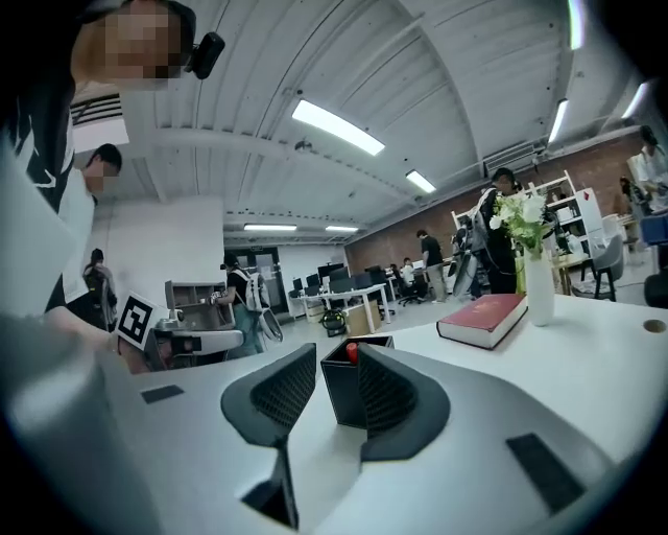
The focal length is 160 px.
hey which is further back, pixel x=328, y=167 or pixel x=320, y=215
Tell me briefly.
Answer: Comparing pixel x=328, y=167 with pixel x=320, y=215, the object at greater depth is pixel x=320, y=215.
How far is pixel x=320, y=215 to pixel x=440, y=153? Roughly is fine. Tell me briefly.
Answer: Measured in 3D, the distance from pixel x=320, y=215 to pixel x=440, y=153 is 3.2 metres.
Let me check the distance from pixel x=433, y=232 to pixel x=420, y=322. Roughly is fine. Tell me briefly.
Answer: Straight-line distance, pixel x=433, y=232 to pixel x=420, y=322: 2.9 metres.
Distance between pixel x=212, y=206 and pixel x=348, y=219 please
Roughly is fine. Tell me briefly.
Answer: The direct distance between pixel x=212, y=206 and pixel x=348, y=219 works out to 3.7 metres.
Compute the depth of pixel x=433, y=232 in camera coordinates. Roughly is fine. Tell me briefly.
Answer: Pixel x=433, y=232 is at a depth of 4.0 metres.
